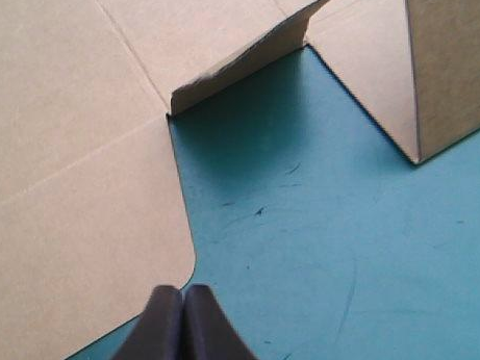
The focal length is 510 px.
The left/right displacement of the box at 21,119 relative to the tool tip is 10.2 centimeters to the left.
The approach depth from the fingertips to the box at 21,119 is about 22.4 centimeters.
